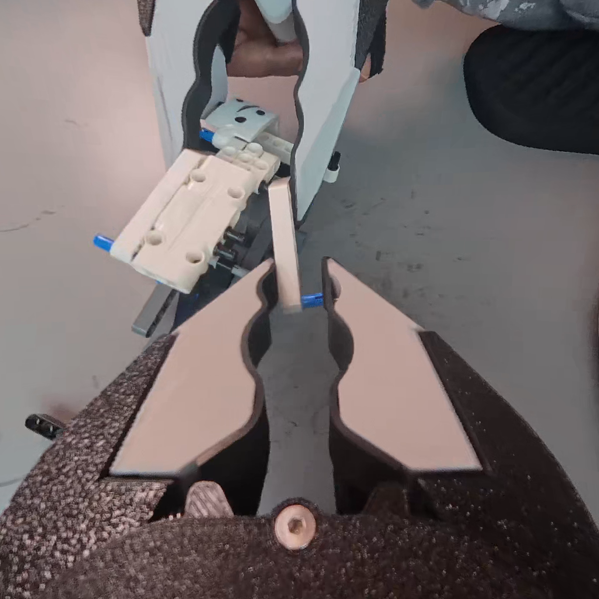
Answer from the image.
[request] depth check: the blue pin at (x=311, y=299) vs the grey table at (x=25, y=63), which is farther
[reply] the grey table
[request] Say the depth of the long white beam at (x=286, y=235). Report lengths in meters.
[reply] about 0.141 m
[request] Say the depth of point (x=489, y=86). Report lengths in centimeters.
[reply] about 27.5 cm
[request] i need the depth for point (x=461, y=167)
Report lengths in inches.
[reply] about 10.5 in
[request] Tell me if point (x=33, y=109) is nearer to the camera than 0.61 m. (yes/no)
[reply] yes
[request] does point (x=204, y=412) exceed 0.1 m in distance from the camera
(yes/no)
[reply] no
